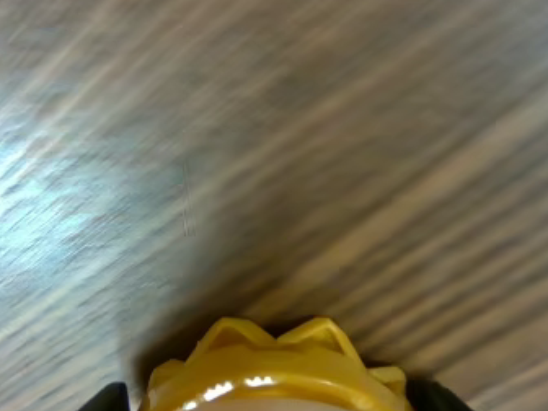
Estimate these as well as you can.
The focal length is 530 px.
Operator: For this image, determine the depth of the point at (530, 129). Use a full sentence.
Robot: Along the camera's viewing axis, the point at (530, 129) is 2.8 inches out.
Operator: Find the distance between the point at (211, 260) and the camera. Use a full sentence.
Robot: The point at (211, 260) has a depth from the camera of 3.4 inches.
Operator: What is the distance between the camera and the point at (247, 70)? Use a full sentence.
Robot: The z-distance from the camera to the point at (247, 70) is 2.9 inches.
Operator: What's the camera's distance to the point at (126, 302)? Use a full sentence.
Robot: The point at (126, 302) has a depth from the camera of 3.6 inches.
Operator: how far is it the point at (247, 70) to the point at (297, 364)
Use a full sentence.
Robot: The Euclidean distance from the point at (247, 70) to the point at (297, 364) measures 1.7 inches.
Operator: Please report the distance between the lens and the point at (134, 154). Use a full sentence.
Robot: In this image, the depth of the point at (134, 154) is roughly 3.2 inches.
Operator: How far into the scene is the point at (297, 364), counting from the camera? Use a full sentence.
Robot: In camera coordinates, the point at (297, 364) has a depth of 3.0 inches.
